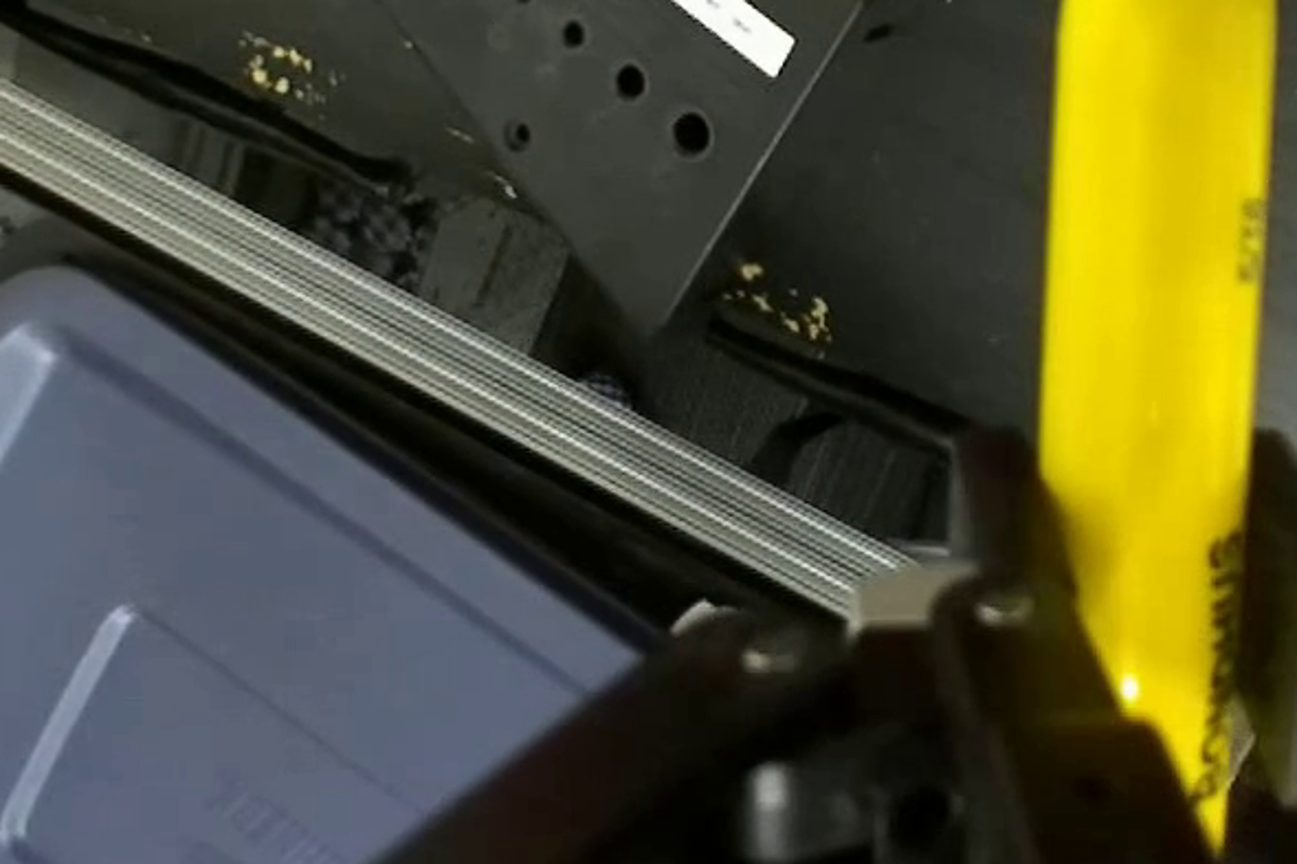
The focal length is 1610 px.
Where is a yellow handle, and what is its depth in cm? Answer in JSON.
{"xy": [1168, 29], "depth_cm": 14.2}
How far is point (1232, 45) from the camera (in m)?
0.14
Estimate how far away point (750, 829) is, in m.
0.12
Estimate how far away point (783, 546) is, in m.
0.49
